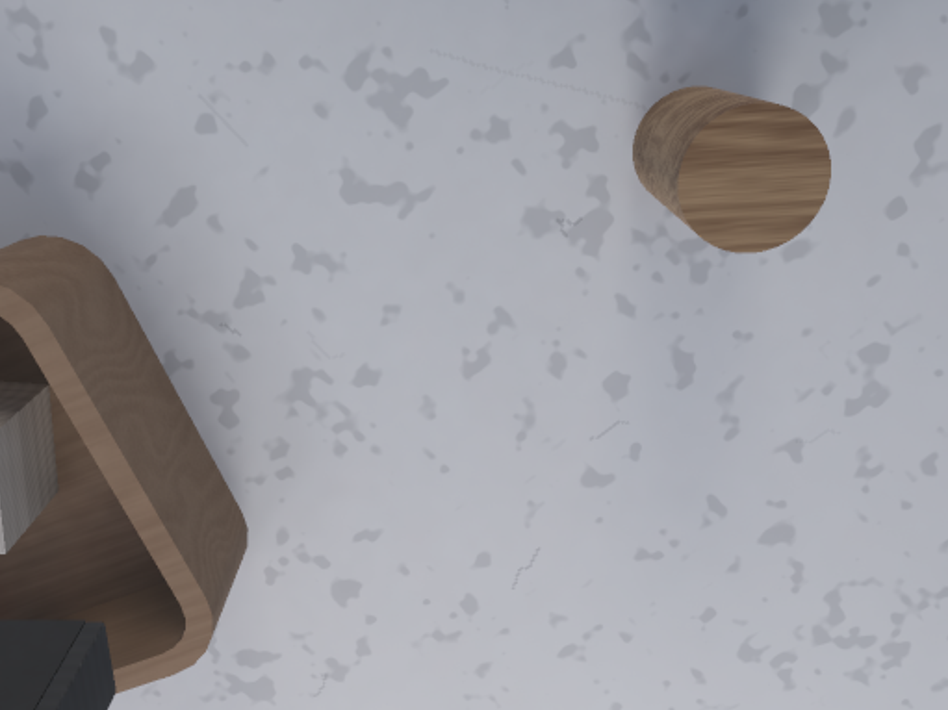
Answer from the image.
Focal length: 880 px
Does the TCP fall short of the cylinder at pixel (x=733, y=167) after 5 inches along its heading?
nope
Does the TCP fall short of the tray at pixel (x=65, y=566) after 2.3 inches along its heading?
yep
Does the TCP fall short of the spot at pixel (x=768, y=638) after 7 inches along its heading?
nope
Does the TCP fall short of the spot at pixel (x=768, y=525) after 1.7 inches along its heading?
yep
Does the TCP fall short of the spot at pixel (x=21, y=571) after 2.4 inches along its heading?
yep
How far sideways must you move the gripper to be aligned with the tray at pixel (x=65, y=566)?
left by 0.107 meters
